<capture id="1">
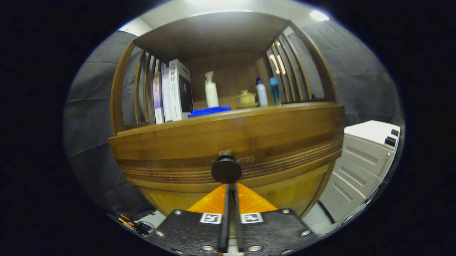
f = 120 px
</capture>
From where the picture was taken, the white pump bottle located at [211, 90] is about 15.8 inches away.
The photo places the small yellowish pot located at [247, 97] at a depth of 15.6 inches.
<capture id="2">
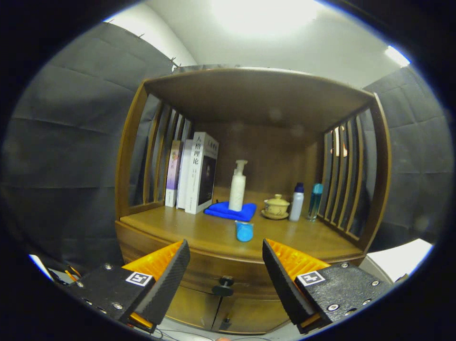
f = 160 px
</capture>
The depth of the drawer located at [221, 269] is 8.2 inches.
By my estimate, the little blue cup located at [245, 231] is 10.8 inches from the camera.
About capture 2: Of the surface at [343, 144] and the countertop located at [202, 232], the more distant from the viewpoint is the surface at [343, 144].
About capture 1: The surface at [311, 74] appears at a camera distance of 9.3 inches.
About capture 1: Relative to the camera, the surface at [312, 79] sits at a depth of 9.5 inches.
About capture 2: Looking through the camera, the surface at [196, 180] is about 16.6 inches away.
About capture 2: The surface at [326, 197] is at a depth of 17.9 inches.
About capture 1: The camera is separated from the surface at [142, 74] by 10.5 inches.
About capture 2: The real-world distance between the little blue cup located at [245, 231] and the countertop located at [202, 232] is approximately 3.6 inches.
